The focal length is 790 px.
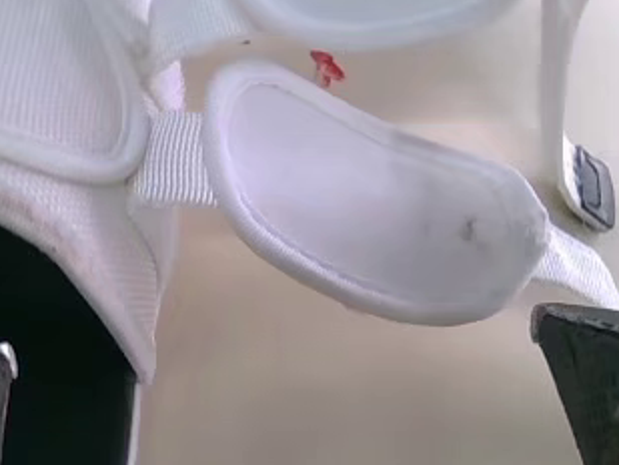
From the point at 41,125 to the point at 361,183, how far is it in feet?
0.193

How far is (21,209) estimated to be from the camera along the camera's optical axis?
130mm

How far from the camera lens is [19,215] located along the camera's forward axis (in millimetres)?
130

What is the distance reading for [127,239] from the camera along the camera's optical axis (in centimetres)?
15.3

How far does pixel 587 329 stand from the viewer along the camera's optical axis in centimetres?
9.3

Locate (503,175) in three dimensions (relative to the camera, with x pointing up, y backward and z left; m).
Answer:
(0.010, -0.146, -0.034)

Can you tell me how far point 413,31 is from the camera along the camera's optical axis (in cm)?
16.6

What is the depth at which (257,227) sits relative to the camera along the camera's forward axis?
136 millimetres

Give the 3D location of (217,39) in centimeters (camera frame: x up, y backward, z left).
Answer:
(4.0, -16.5, 2.0)

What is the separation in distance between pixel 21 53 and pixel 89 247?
0.038m

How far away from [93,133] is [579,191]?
0.151 m

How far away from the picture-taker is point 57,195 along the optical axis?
13.6 centimetres

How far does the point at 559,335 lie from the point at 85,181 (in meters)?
0.086

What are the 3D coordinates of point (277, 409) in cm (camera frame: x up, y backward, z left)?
(-4.1, -17.7, 0.8)

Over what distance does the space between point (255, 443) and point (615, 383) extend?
0.334ft

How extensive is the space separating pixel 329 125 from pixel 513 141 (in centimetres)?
11.8

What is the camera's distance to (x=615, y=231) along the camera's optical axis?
23.9 cm

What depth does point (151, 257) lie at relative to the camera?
0.162 m
